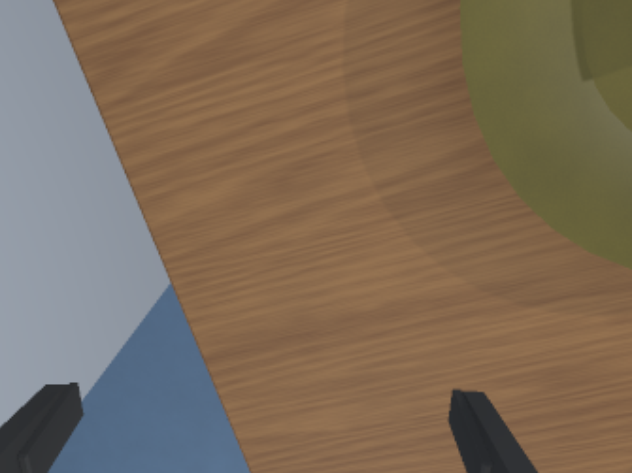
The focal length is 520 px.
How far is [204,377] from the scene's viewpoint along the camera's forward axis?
1018 millimetres

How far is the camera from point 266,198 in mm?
223

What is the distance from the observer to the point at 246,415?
264mm

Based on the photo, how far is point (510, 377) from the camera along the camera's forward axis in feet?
0.810

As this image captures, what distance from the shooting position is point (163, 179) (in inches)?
8.78

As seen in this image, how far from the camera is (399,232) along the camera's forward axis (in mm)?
225

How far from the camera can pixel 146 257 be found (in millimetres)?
772
